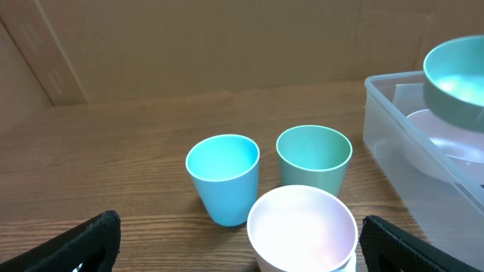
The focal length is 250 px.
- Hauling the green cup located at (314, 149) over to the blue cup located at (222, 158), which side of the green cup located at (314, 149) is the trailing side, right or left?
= right
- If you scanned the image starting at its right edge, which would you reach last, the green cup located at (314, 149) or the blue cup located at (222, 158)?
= the blue cup
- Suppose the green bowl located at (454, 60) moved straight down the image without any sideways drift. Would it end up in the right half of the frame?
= yes
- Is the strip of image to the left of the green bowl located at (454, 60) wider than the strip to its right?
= yes
